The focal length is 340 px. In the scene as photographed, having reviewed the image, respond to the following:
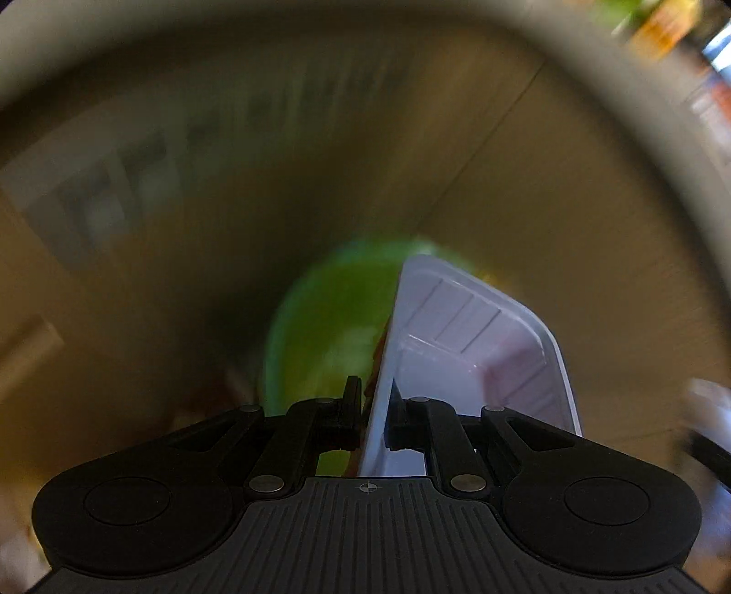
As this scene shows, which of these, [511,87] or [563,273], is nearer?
[511,87]

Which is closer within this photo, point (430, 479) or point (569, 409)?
point (430, 479)

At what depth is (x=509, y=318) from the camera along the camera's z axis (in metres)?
0.21

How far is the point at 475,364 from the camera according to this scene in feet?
0.75

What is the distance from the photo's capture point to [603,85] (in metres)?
0.19

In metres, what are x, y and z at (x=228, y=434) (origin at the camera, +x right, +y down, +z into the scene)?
(-0.035, 0.034, 0.077)

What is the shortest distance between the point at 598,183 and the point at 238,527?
365 millimetres

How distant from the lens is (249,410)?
90 mm

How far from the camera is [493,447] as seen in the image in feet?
0.27

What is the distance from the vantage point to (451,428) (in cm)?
8.7

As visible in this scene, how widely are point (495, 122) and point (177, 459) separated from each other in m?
0.37

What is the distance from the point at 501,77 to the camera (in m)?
0.25

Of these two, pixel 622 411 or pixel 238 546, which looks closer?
pixel 238 546

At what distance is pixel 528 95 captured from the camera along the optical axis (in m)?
0.26

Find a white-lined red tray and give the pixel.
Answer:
(475, 347)

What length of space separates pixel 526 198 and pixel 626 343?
217mm

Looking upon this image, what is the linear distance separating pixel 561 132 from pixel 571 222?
0.330ft

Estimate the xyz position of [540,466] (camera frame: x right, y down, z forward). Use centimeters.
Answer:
(3.7, 3.6, 6.0)
